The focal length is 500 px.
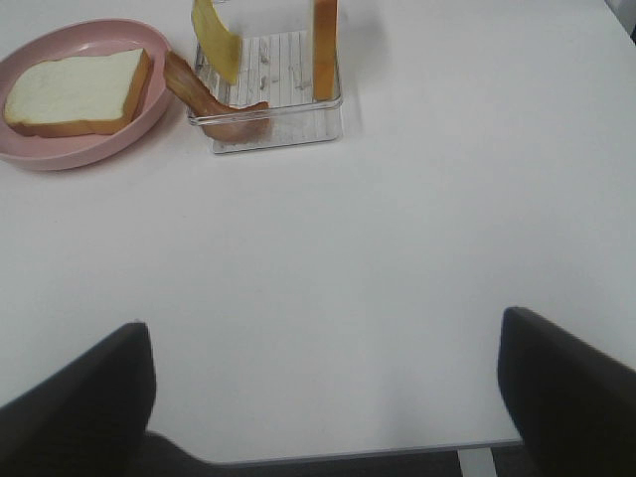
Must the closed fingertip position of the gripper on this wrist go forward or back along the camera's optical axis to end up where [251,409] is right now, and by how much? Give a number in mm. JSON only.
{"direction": "forward", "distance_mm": 201}

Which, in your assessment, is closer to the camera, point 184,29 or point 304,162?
point 304,162

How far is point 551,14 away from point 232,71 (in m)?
0.33

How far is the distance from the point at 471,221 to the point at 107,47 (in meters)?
0.43

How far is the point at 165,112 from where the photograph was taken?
496 mm

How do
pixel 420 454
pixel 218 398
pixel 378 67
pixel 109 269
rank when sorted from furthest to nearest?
pixel 378 67, pixel 109 269, pixel 218 398, pixel 420 454

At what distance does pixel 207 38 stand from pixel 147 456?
0.36 metres

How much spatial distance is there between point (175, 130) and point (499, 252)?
0.31 m

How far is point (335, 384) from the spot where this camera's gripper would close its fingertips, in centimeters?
21.7

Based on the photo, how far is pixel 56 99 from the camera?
1.574ft

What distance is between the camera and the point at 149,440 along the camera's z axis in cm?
31.8

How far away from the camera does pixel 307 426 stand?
1.022ft

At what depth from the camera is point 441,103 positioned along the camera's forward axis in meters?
0.46

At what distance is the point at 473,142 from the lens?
1.394 feet

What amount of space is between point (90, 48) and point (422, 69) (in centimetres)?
36.3

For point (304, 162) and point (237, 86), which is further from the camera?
point (237, 86)

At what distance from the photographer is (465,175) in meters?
0.41

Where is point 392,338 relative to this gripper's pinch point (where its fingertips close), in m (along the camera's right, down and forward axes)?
(0.050, 0.048, 0.216)

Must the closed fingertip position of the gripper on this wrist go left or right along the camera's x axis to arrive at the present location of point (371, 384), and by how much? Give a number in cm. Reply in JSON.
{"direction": "right", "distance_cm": 3.4}

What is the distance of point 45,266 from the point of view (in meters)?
0.41

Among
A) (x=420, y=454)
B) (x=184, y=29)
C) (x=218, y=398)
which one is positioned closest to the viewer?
(x=420, y=454)

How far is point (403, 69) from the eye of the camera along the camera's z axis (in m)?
0.49

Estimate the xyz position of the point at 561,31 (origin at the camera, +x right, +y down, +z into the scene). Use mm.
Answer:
(238, -185, 490)

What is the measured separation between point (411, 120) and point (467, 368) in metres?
0.23

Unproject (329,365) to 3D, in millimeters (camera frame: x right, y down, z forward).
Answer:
(8, 96, 331)

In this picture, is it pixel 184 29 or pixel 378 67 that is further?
pixel 184 29

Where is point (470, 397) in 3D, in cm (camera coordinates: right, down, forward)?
(9.4, 10.9, 31.0)
